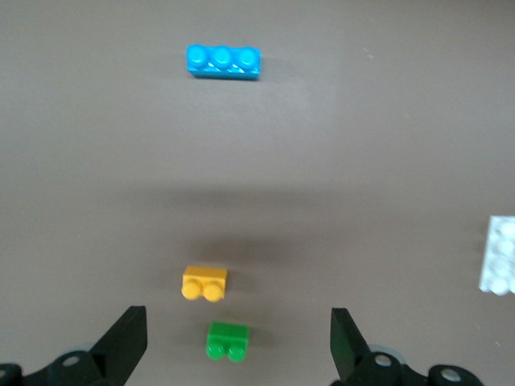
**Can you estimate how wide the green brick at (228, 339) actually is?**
61 millimetres

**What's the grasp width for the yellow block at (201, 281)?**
61 millimetres

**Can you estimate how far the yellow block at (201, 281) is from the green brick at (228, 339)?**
105 millimetres

